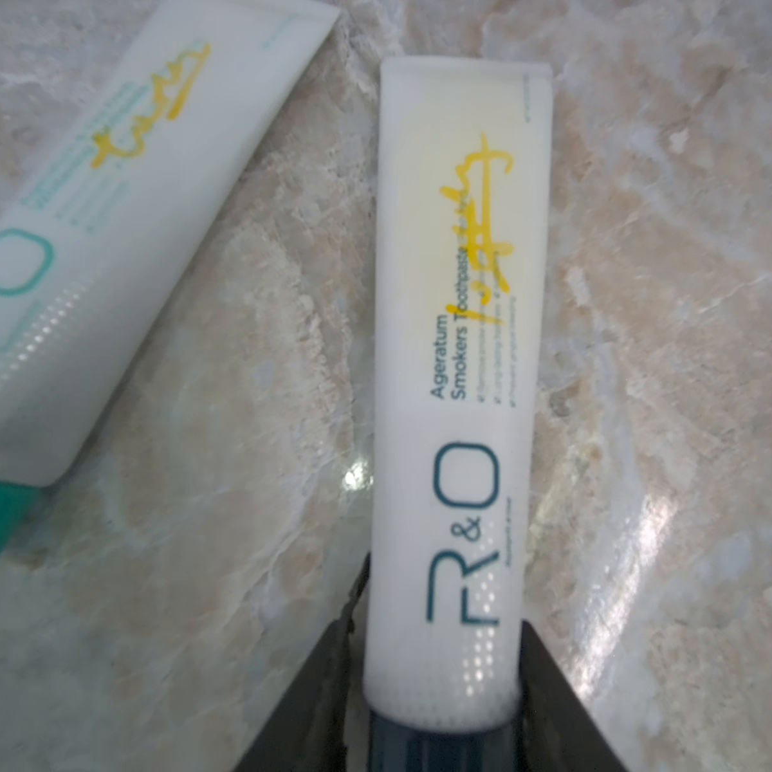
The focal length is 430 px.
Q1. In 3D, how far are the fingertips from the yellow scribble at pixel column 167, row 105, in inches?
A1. 5.1

